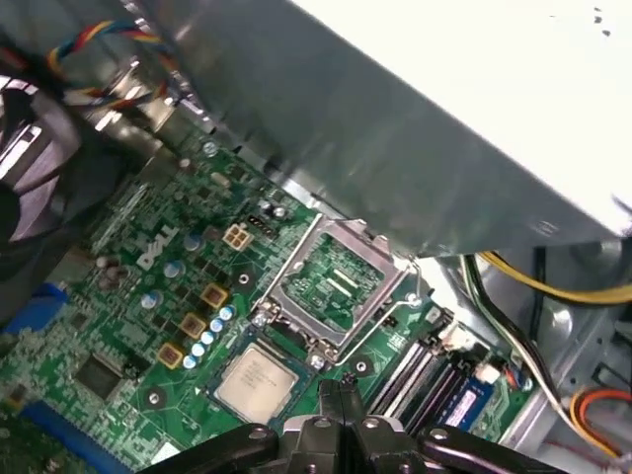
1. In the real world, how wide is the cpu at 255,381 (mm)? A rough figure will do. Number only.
34
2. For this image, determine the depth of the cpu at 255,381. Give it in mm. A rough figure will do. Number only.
194
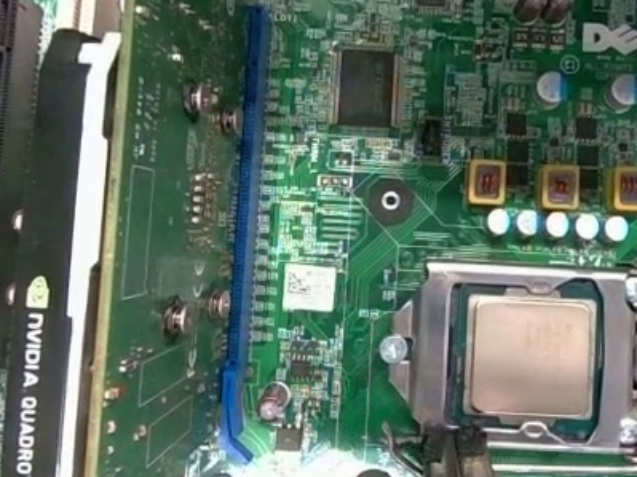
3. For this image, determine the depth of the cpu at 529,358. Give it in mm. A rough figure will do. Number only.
158
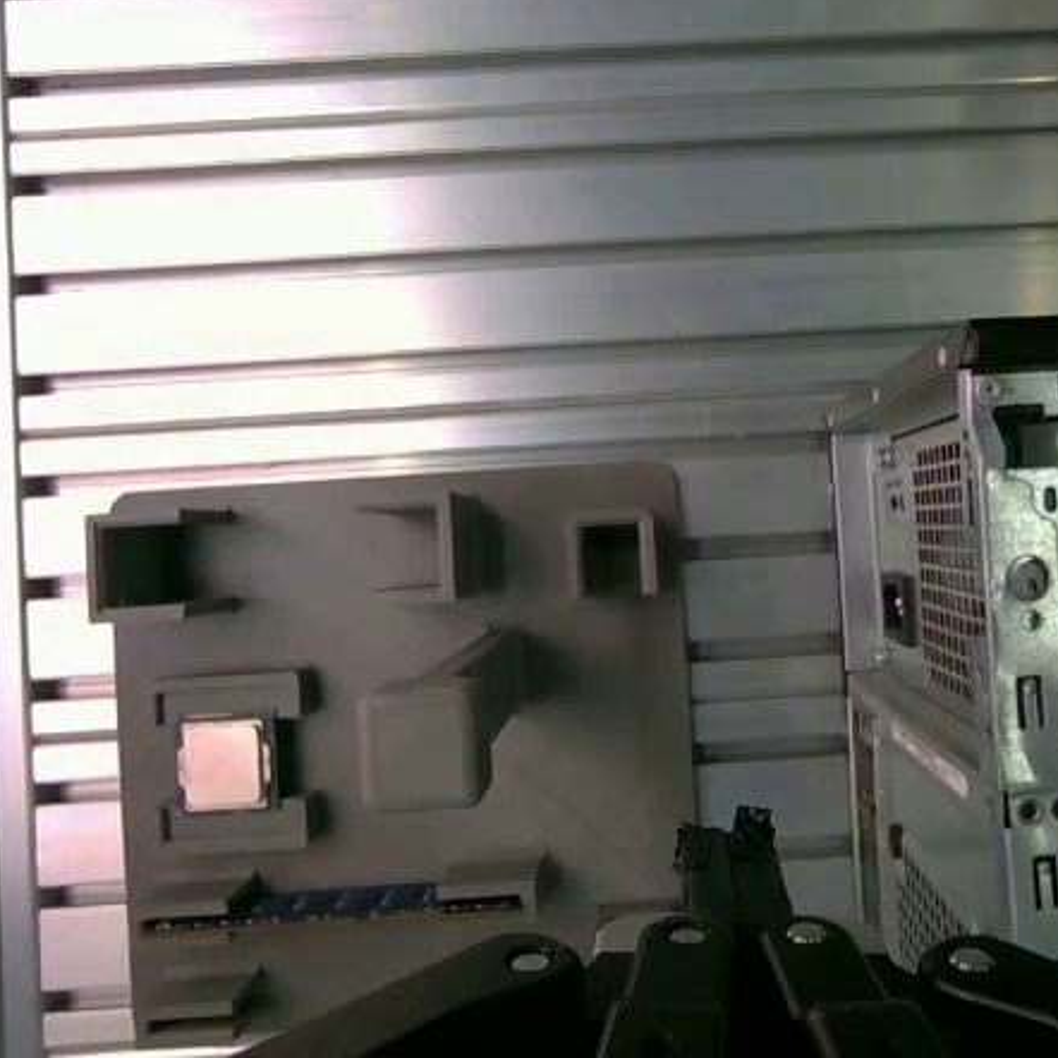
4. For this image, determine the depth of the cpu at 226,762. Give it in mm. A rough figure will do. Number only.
348
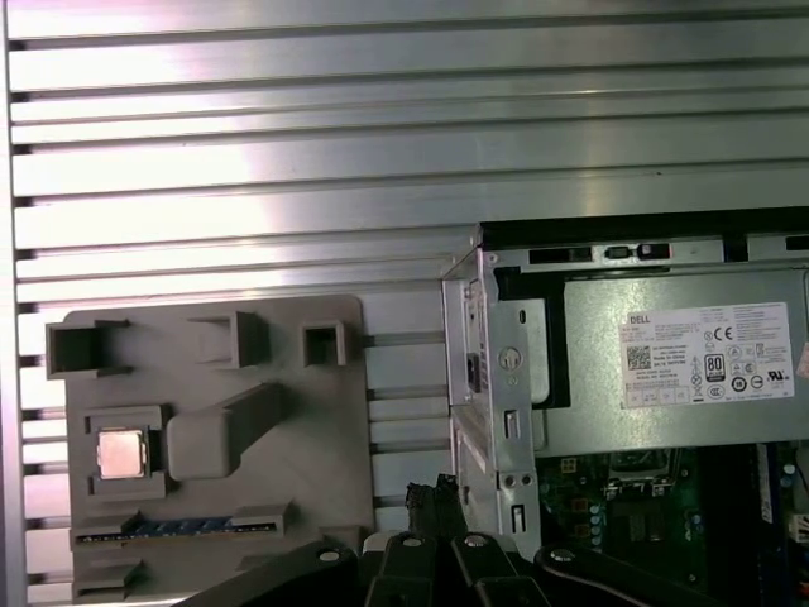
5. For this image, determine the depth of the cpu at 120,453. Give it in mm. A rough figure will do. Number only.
350
